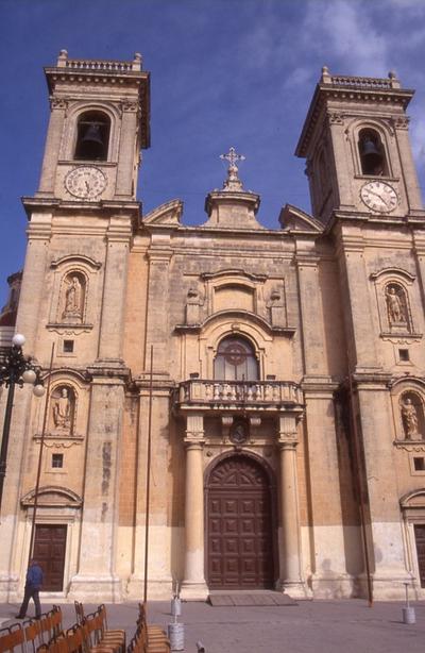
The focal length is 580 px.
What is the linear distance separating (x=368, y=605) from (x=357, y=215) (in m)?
14.6

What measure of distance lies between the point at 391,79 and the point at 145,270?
16.0m

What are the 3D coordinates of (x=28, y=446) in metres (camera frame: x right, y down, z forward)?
(-6.08, 3.95, 19.14)

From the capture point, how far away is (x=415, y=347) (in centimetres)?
2209

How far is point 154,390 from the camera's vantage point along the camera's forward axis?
67.6ft

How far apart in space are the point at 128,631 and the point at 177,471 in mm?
8325

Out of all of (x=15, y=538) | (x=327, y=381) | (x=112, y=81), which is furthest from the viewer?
(x=112, y=81)

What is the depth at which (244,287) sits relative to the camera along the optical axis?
23516 mm

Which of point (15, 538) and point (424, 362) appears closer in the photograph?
point (15, 538)

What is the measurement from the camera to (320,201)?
28891mm

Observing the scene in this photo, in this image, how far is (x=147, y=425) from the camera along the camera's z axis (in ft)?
66.0

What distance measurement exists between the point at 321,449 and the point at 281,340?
4395 mm

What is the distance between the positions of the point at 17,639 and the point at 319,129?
2645 cm

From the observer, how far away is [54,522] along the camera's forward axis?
59.9 ft

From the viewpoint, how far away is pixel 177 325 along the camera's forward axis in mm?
21984

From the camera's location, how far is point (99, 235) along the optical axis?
23.0m

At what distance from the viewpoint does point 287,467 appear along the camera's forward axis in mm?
19797

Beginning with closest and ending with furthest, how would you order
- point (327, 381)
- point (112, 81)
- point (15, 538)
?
point (15, 538) < point (327, 381) < point (112, 81)

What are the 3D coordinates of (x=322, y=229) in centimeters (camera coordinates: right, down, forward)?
(467, -413, 2462)

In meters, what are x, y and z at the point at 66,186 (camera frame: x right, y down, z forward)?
(-6.09, -5.83, 24.19)

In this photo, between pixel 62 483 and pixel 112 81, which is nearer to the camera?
pixel 62 483

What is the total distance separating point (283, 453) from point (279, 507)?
5.90ft

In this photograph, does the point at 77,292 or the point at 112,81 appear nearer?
the point at 77,292
